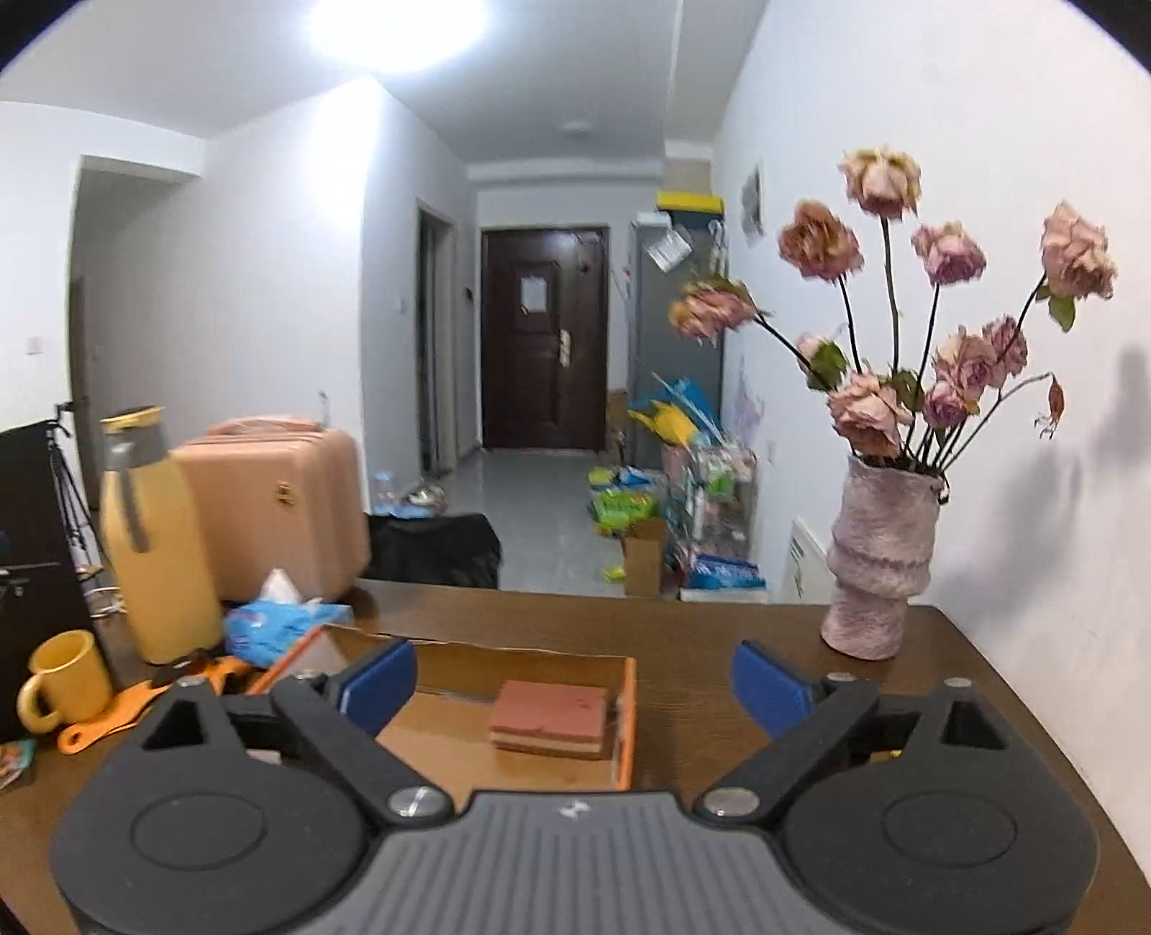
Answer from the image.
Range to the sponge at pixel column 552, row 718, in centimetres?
45.6 centimetres
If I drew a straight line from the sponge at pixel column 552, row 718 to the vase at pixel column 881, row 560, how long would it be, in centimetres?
39.3 centimetres
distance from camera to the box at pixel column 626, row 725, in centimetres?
40.0 centimetres
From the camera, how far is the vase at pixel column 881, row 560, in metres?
0.530 metres
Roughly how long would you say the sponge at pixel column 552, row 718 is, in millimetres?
104 millimetres
